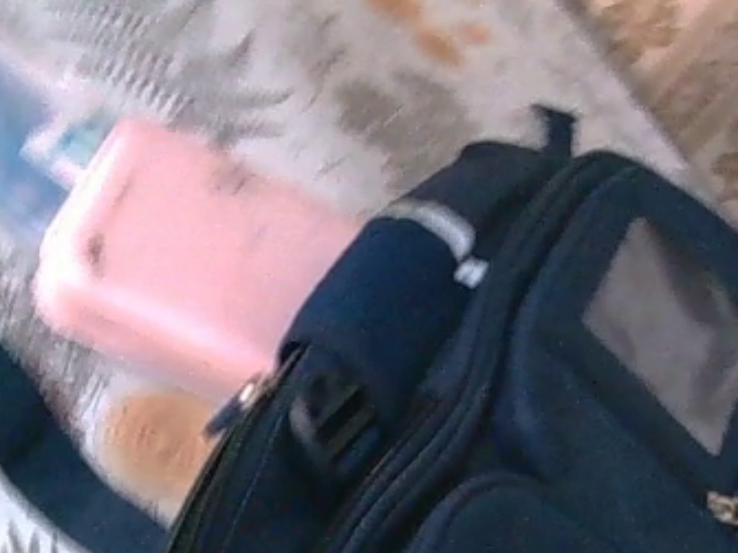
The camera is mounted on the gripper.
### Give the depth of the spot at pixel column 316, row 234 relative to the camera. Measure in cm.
Roughly 32.8 cm.

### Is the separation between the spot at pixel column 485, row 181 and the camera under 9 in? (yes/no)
no

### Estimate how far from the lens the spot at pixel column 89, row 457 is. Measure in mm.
278 mm, roughly.

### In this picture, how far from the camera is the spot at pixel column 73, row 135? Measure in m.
Maybe 0.349 m.

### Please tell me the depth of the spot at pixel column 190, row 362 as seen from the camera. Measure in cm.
About 28.5 cm.

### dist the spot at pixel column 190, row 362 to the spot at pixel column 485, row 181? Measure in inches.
My estimate is 5.4 in.

